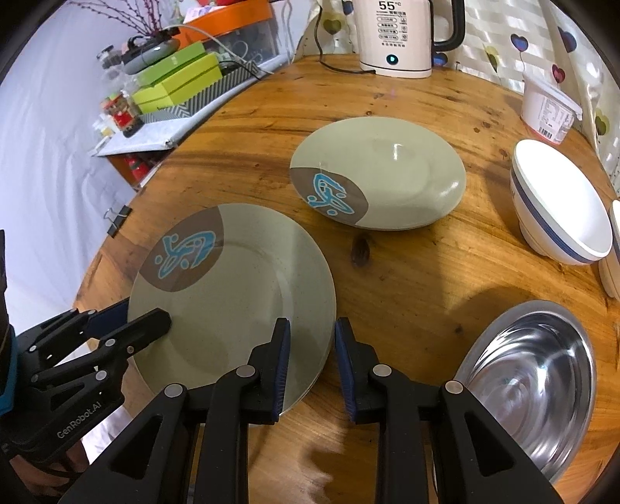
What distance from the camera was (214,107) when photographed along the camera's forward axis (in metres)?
0.40

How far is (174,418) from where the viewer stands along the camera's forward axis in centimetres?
5.0

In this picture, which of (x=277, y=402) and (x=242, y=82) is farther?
(x=242, y=82)

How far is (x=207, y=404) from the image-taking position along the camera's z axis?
0.204 feet

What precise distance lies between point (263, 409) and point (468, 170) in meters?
0.25

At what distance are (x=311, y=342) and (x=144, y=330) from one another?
0.344ft

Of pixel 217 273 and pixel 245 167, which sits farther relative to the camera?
pixel 245 167

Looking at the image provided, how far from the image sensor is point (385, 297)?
14.6 centimetres

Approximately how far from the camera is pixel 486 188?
6.59 inches

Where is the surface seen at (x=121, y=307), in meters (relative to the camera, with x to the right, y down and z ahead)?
(-0.142, 0.033, 0.136)

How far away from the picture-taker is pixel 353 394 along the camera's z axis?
6.9 centimetres

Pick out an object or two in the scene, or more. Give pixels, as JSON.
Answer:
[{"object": "blue band", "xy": [540, 221]}, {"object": "steel bowl", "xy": [531, 380]}]

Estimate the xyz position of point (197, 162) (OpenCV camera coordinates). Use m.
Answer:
(-0.145, -0.131, 0.266)

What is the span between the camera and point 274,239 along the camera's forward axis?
152 mm

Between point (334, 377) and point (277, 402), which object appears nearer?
point (277, 402)

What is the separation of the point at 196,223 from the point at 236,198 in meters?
0.06

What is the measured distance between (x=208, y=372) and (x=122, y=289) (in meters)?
0.16

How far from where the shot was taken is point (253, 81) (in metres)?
0.45
